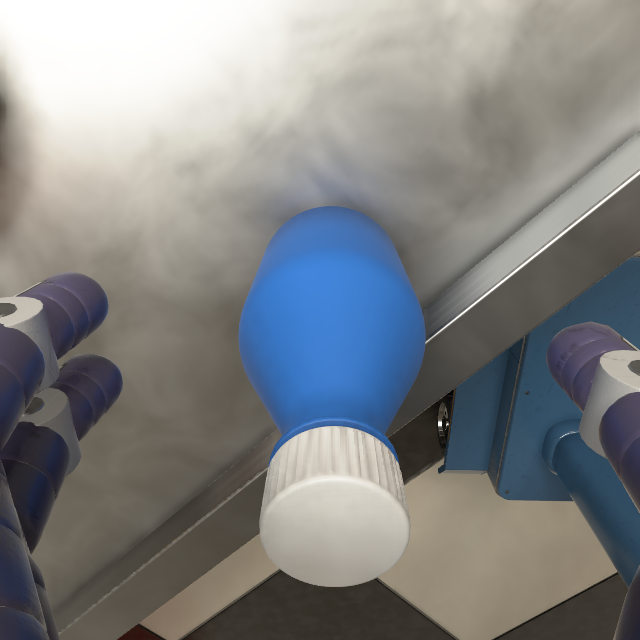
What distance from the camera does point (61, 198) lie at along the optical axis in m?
0.230

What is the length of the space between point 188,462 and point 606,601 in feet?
6.098

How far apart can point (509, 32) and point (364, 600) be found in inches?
69.53

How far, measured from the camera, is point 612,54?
20.2 centimetres

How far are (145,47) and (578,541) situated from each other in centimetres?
174.4

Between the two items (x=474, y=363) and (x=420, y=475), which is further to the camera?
(x=420, y=475)

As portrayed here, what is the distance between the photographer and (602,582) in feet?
5.180

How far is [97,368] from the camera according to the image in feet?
0.413

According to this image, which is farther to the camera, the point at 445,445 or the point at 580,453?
the point at 445,445

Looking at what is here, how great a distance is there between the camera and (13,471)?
91 millimetres

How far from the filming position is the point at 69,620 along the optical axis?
0.314 metres

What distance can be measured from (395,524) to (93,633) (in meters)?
0.312

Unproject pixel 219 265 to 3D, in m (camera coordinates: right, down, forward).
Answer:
(-0.049, -0.027, 0.242)

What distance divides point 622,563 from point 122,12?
0.923 m

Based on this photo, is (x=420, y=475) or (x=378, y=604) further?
(x=378, y=604)

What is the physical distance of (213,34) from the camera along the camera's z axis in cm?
20.1

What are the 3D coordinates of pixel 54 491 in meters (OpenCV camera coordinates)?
(-0.052, 0.034, 0.097)

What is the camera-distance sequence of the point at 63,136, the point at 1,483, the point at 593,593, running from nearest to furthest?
the point at 1,483, the point at 63,136, the point at 593,593

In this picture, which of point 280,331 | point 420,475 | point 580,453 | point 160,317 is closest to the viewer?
point 280,331

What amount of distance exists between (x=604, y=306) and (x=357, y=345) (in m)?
0.919

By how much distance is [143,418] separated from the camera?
28.0cm

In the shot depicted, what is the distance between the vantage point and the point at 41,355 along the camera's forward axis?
0.315 feet

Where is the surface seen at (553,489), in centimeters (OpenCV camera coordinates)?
(50.3, 36.5, 106.8)
